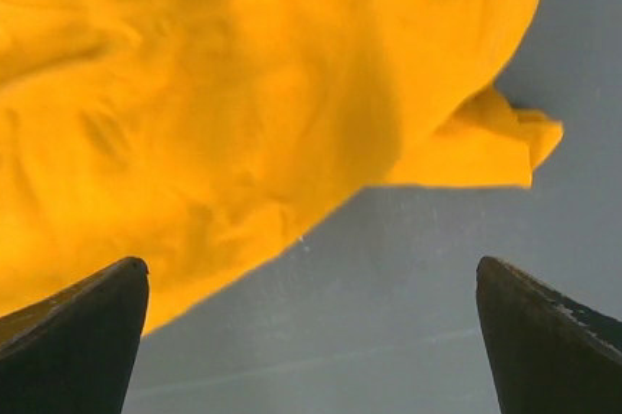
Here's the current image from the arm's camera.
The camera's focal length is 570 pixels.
The lateral offset of the orange cloth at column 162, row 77 from the gripper fingertips is 5.9 centimeters to the left.
Along the camera's viewing axis, the orange cloth is 21.9 centimeters out.
